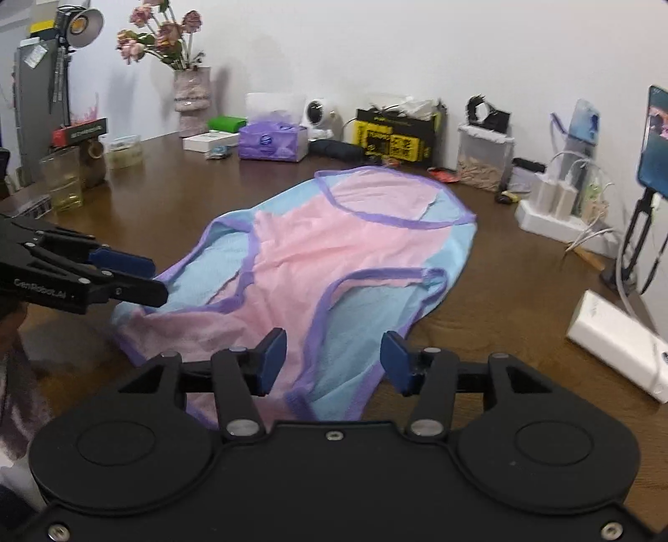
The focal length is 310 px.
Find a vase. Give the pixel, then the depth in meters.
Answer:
(190, 100), 0.830 meters

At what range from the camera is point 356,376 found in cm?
20.1

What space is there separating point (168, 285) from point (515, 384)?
0.943 feet

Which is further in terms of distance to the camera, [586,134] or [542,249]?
[586,134]

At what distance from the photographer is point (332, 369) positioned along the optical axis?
20.6cm

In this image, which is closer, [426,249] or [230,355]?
[230,355]

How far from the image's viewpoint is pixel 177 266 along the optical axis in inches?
11.38

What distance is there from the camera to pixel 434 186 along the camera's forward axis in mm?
541

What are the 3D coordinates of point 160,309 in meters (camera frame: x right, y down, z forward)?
(-0.151, 0.042, 0.239)

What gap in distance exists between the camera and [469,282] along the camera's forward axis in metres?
0.308

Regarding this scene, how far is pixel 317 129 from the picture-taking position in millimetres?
763

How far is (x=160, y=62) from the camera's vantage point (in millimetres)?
1027

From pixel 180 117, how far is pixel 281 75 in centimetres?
36.6

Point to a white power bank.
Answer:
[618,342]

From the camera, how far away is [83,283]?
0.139 meters

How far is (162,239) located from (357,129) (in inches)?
20.54

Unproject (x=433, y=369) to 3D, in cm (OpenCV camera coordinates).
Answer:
(2.8, 3.0, 8.1)

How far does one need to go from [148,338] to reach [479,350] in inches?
10.42

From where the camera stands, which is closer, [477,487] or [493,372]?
[477,487]
